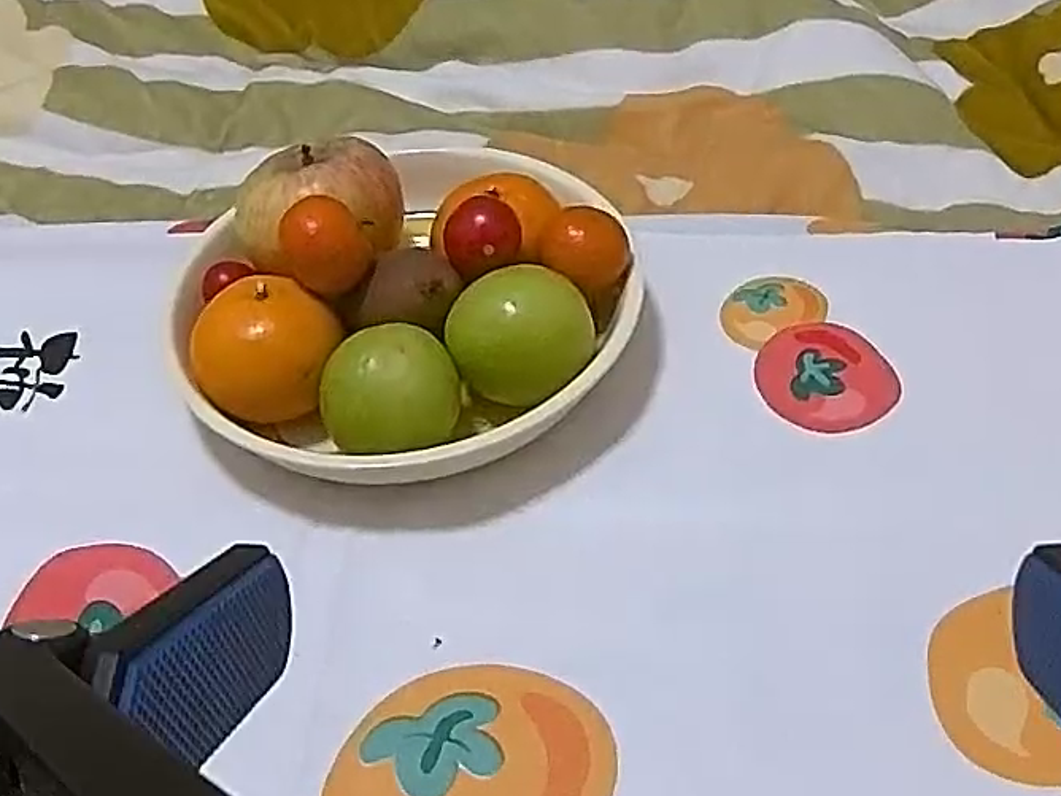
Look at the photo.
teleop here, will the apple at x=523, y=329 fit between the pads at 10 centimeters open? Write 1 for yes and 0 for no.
1

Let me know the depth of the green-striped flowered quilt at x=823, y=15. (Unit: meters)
The green-striped flowered quilt at x=823, y=15 sits about 1.001 meters away.

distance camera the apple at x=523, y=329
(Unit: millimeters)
It's about 436 millimeters away.

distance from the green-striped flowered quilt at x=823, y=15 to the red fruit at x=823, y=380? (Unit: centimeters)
Somewhere around 59.1 centimeters.

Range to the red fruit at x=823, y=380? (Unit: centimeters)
Close to 48.2 centimeters.

